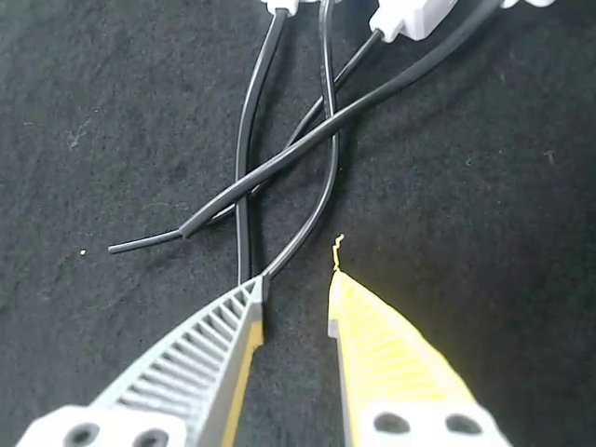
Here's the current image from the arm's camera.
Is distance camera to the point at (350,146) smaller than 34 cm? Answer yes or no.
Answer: yes
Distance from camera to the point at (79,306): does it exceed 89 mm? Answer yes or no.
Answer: yes
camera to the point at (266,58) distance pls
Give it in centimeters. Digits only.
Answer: 16.2
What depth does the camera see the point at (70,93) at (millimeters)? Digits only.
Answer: 195
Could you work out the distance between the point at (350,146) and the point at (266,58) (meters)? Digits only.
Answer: 0.047
